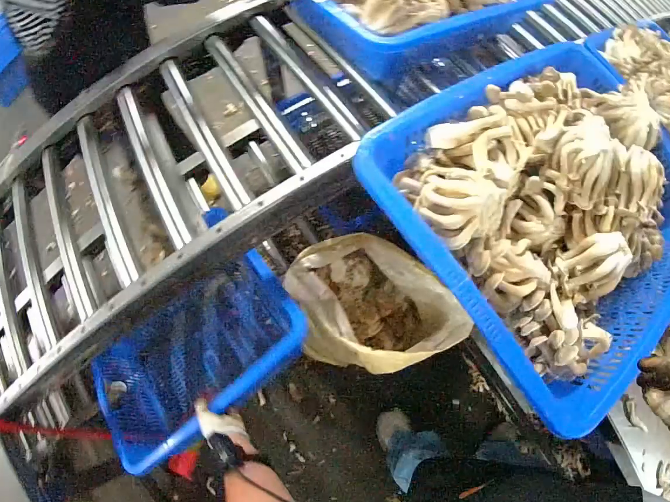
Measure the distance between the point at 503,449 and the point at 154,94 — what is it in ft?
5.792

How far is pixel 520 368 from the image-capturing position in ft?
1.163

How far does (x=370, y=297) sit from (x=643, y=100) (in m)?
0.782

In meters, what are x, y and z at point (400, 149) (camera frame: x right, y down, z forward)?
(0.084, -0.133, 0.450)

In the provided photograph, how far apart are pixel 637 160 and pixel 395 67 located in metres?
0.486

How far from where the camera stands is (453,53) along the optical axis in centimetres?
70.0

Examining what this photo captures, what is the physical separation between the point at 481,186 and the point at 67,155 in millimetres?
998

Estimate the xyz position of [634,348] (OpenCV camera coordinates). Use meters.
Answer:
(0.422, 0.142, 0.368)

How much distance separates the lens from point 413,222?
1.299 feet

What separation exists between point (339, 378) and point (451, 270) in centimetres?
100.0

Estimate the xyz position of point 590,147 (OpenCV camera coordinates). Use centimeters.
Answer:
(36.2, -15.0, 40.5)

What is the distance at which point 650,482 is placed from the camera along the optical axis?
1.398ft

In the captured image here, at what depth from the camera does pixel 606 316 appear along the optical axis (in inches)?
19.84

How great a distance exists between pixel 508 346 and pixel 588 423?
6.45 inches

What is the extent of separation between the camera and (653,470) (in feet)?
1.427

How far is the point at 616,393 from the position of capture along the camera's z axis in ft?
1.126

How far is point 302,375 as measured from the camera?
1.270 metres

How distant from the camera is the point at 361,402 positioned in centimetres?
123.4
